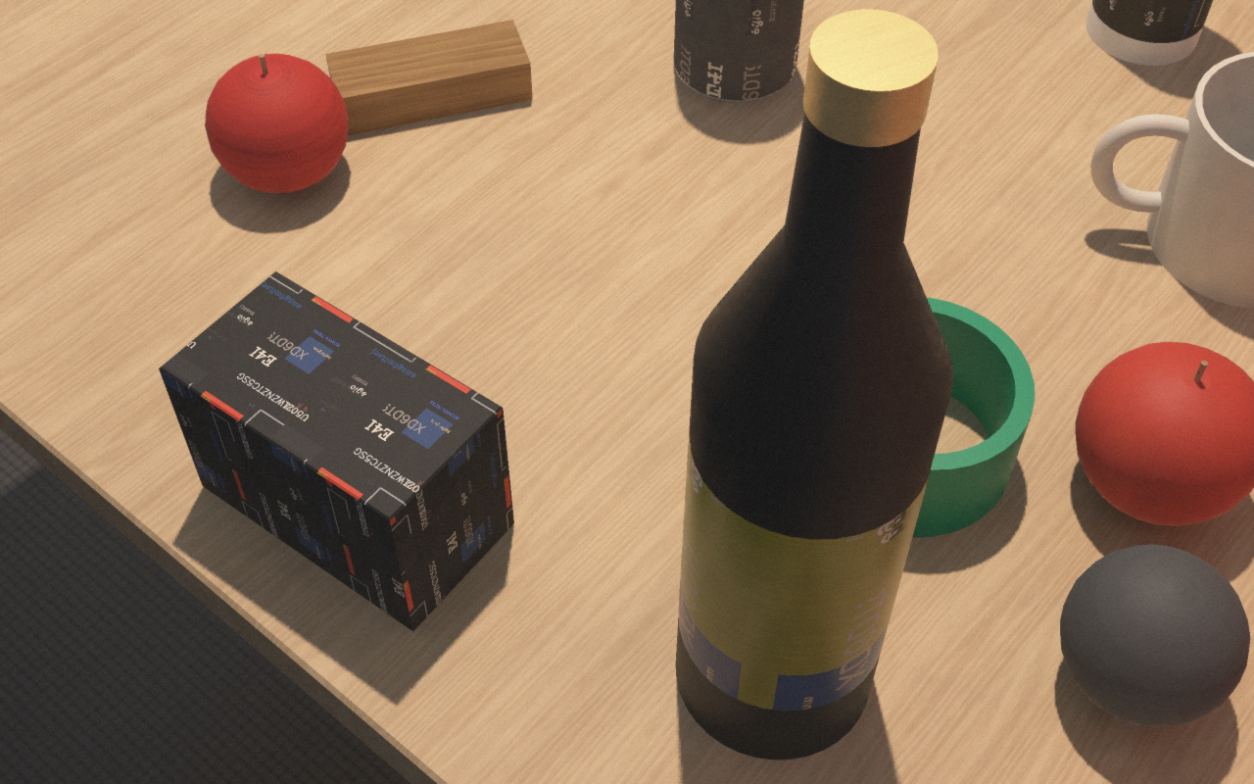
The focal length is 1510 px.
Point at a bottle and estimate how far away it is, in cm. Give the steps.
Position in the image: (815, 416)
Edges: (695, 350), (944, 417)
Apparent span = sqrt((944 - 695)**2 + (417 - 350)**2) = 258 px
Real span ~ 7.3 cm
Depth = focal length * real span / apparent span = 1510 * 7.3 / 258 = 42.7 cm
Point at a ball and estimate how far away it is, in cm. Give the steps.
Position in the image: (1154, 636)
Edges: (1087, 569), (1222, 703)
Apparent span = sqrt((1222 - 1087)**2 + (703 - 569)**2) = 190 px
Real span ~ 6.5 cm
Depth = focal length * real span / apparent span = 1510 * 6.5 / 190 = 51.7 cm
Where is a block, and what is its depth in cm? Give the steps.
Position in the image: (432, 76)
Edges: (423, 36), (439, 117)
Apparent span = sqrt((439 - 423)**2 + (117 - 36)**2) = 83 px
Real span ~ 4.4 cm
Depth = focal length * real span / apparent span = 1510 * 4.4 / 83 = 80.0 cm
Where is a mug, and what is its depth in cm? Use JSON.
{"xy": [1198, 184], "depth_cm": 68.2}
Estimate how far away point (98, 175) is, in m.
0.762
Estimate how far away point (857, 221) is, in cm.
37.8
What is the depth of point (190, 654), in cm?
128.0
